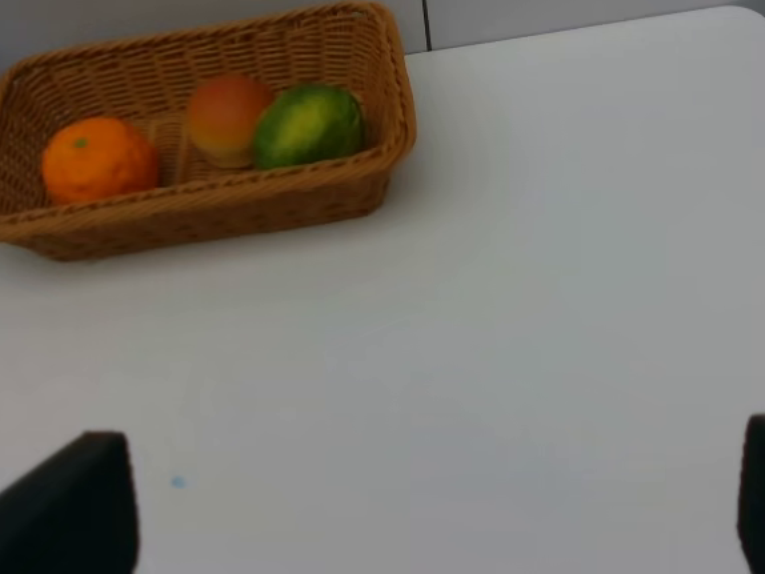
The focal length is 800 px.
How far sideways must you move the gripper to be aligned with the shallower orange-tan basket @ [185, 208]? Roughly 13.5 cm left.
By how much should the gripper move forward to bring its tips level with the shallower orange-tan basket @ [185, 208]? About 35.3 cm, forward only.
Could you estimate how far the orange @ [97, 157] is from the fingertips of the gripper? 44.4 cm in a straight line.
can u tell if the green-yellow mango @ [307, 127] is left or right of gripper The answer is left.
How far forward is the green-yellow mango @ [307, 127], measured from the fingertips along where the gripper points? Something like 39.8 cm.
